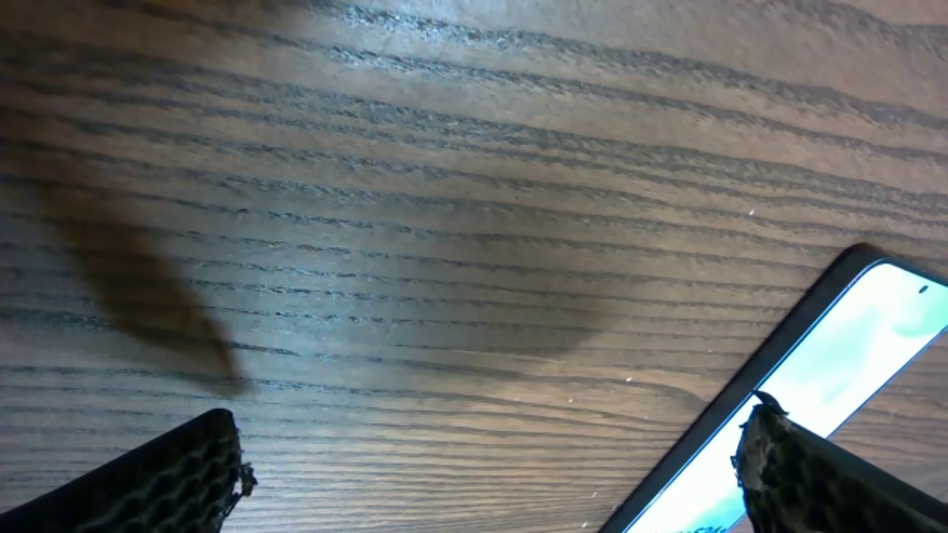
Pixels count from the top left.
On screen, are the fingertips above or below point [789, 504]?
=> above
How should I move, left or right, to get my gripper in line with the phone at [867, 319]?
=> right
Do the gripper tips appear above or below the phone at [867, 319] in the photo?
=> below
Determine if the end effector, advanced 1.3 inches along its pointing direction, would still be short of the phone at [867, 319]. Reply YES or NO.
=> YES
